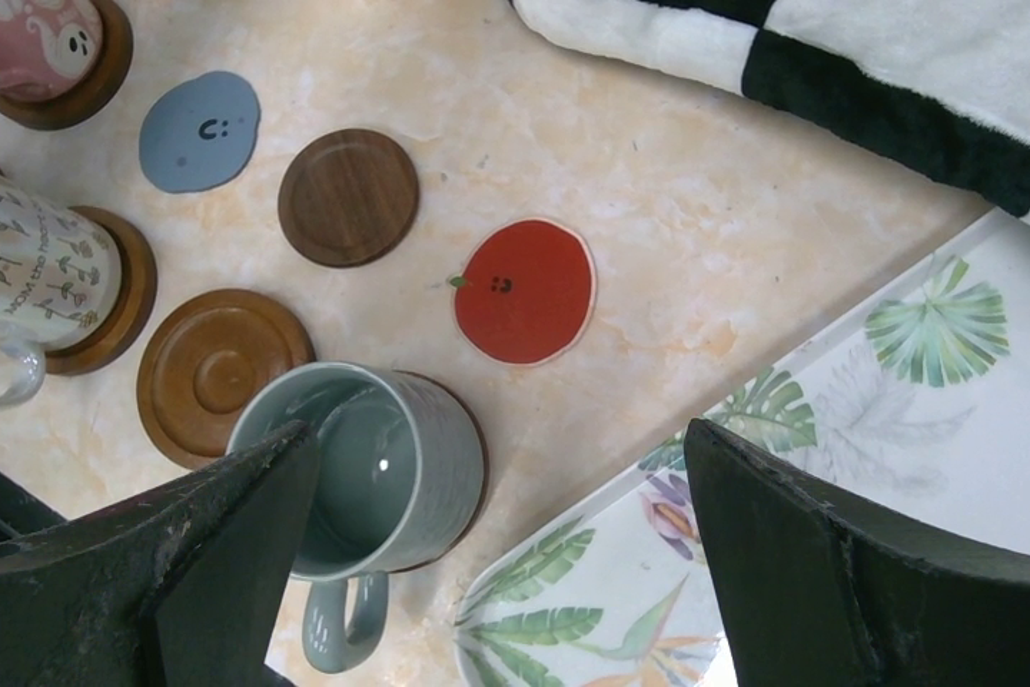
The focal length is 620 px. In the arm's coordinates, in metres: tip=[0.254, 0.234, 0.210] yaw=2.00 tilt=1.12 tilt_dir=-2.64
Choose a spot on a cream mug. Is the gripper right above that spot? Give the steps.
Cream mug: pixel (13, 261)
Spot straight below the gripper: (553, 472)
Offset right in the picture ≈ -0.263 m
Offset up in the picture ≈ 0.100 m
Picture right, in the arm's axes = (cos(yaw), sin(yaw)) = (cos(2.00), sin(2.00)) = (-0.416, 0.909)
Picture up, in the arm's axes = (-sin(yaw), cos(yaw)) = (-0.909, -0.416)
Move = offset right × picture right + offset up × picture up = -0.263 × (-0.416, 0.909) + 0.100 × (-0.909, -0.416) = (0.019, -0.281) m
Target = tip + move = (0.254, 0.234) + (0.019, -0.281) = (0.273, -0.047) m
Length of the move = √(0.019² + (-0.281)²) = 0.282 m
Lined up (within 0.02 m)? 0.282 ≥ 0.02, so no
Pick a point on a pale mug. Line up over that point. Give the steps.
Pale mug: pixel (396, 444)
Spot straight below the gripper: (553, 472)
Offset right in the picture ≈ -0.086 m
Offset up in the picture ≈ 0.015 m
Picture right, in the arm's axes = (cos(yaw), sin(yaw)) = (cos(2.00), sin(2.00)) = (-0.416, 0.909)
Picture up, in the arm's axes = (-sin(yaw), cos(yaw)) = (-0.909, -0.416)
Move = offset right × picture right + offset up × picture up = -0.086 × (-0.416, 0.909) + 0.015 × (-0.909, -0.416) = (0.022, -0.084) m
Target = tip + move = (0.254, 0.234) + (0.022, -0.084) = (0.276, 0.150) m
Length of the move = √(0.022² + (-0.084)²) = 0.087 m
Lined up already (within 0.02 m)? 0.087 ≥ 0.02, so no
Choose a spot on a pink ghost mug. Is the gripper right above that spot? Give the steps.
Pink ghost mug: pixel (25, 43)
Spot straight below the gripper: (553, 472)
Offset right in the picture ≈ -0.311 m
Offset up in the picture ≈ 0.249 m
Picture right, in the arm's axes = (cos(yaw), sin(yaw)) = (cos(2.00), sin(2.00)) = (-0.416, 0.909)
Picture up, in the arm's axes = (-sin(yaw), cos(yaw)) = (-0.909, -0.416)
Move = offset right × picture right + offset up × picture up = -0.311 × (-0.416, 0.909) + 0.249 × (-0.909, -0.416) = (-0.097, -0.386) m
Target = tip + move = (0.254, 0.234) + (-0.097, -0.386) = (0.157, -0.152) m
Length of the move = √((-0.097)² + (-0.386)²) = 0.398 m
Lined up (within 0.02 m)? 0.398 ≥ 0.02, so no
